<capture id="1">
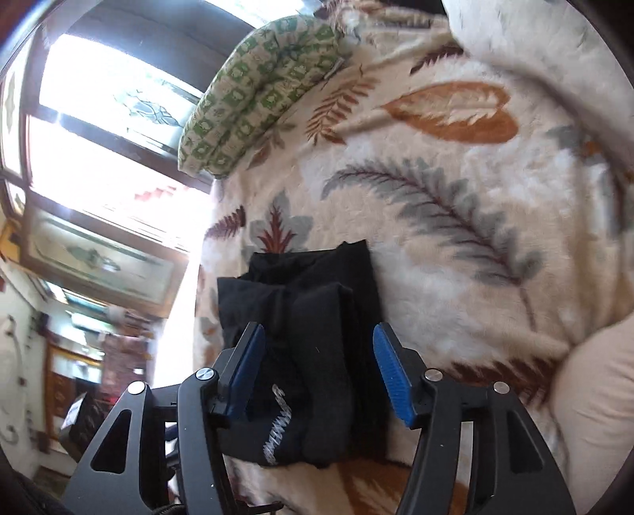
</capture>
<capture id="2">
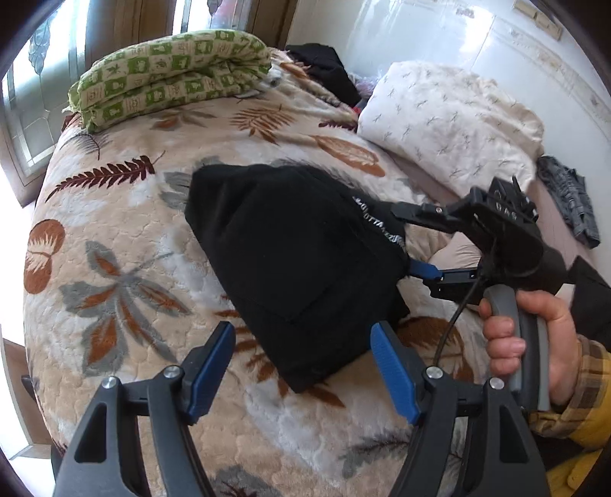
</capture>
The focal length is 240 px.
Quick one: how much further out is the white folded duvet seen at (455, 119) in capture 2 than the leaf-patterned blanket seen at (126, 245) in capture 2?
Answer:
The gap is 92 millimetres.
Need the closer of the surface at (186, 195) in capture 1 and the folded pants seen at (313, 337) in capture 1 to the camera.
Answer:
The folded pants seen at (313, 337) in capture 1 is closer.
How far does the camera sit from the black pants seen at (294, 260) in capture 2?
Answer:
About 180 millimetres from the camera.
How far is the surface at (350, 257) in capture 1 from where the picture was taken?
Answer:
I'd estimate 207 millimetres.
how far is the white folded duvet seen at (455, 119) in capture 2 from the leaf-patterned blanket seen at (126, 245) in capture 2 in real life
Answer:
Roughly 538 millimetres in a straight line.
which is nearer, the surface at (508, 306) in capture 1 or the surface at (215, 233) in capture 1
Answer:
The surface at (508, 306) in capture 1 is closest.
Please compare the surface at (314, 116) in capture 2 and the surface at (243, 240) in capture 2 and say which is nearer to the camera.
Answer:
The surface at (243, 240) in capture 2 is the nearer one.
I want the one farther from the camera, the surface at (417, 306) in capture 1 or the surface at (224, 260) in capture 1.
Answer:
The surface at (224, 260) in capture 1, by depth.
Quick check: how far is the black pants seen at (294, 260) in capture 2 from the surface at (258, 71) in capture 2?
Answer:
~542 millimetres
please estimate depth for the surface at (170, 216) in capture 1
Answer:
2085 millimetres, roughly.
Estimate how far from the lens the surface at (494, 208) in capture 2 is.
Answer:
Roughly 124 millimetres from the viewpoint.
